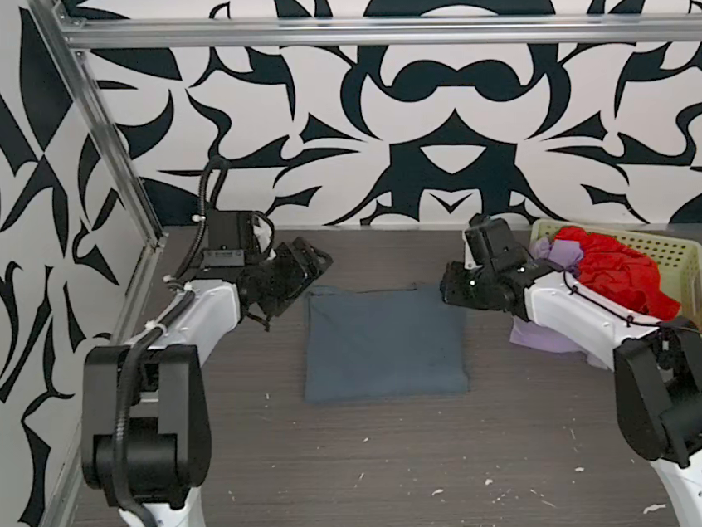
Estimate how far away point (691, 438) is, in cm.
64.9
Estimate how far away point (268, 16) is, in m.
0.940
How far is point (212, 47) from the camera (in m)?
0.994
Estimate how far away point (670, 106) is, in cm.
107.7
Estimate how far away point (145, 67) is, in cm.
101.3
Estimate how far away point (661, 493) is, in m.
0.680
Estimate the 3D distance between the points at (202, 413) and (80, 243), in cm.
62.0
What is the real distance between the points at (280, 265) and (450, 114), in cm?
42.3
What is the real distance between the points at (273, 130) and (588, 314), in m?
0.686
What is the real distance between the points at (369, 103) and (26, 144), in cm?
51.9
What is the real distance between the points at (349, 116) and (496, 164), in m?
0.283
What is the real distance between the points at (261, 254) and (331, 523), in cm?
38.8
